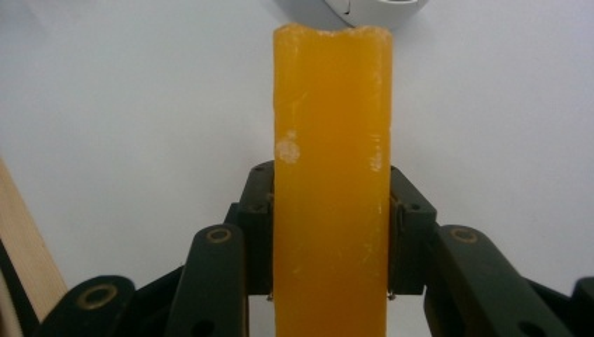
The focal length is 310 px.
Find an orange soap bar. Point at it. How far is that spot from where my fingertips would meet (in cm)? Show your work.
Where the fingertips would meet: at (320, 186), depth ≈ 11.2 cm
Orange soap bar: at (332, 65), depth ≈ 7.8 cm
Forward = object depth - fingertip depth = 7.8 - 11.2 = -3.4 cm
Right of the fingertips ≈ 0.0 cm
Down from the fingertips ≈ -3.3 cm
Distance = √(forward² + right² + down²) = √((-3.4)² + 0.0² + (-3.3)²) = 4.7 cm
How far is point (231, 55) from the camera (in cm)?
23.9
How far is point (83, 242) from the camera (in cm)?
19.5
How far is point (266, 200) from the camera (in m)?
0.082
